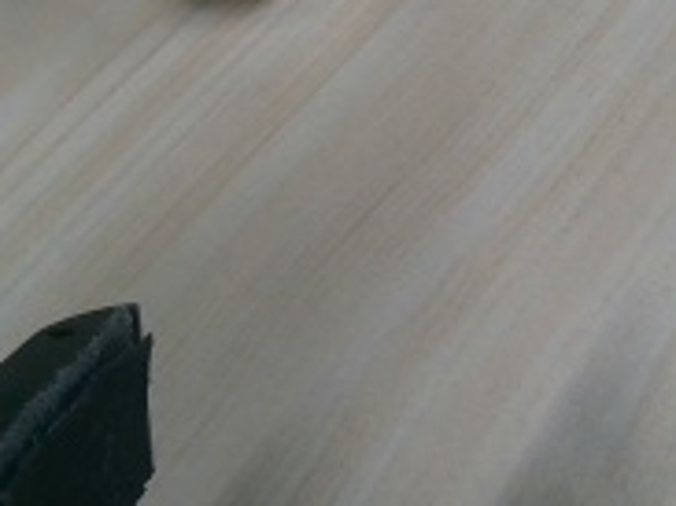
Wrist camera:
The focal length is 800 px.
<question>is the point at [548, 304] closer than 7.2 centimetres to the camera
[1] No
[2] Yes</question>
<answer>[1] No</answer>
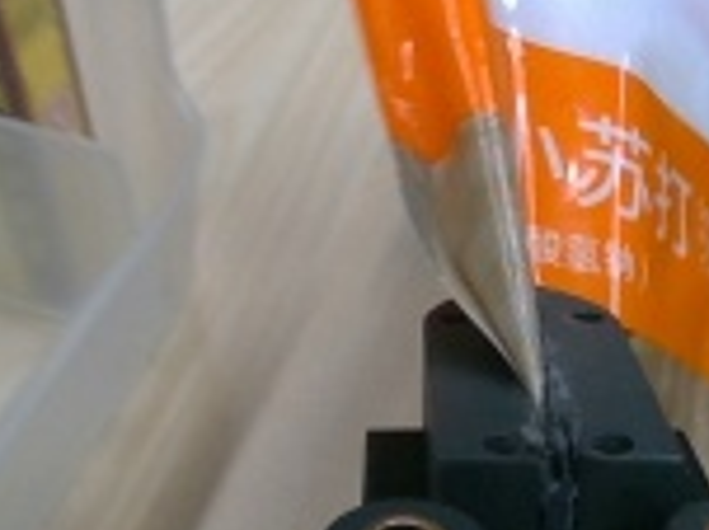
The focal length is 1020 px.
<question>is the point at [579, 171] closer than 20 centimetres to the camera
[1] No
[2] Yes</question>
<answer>[2] Yes</answer>
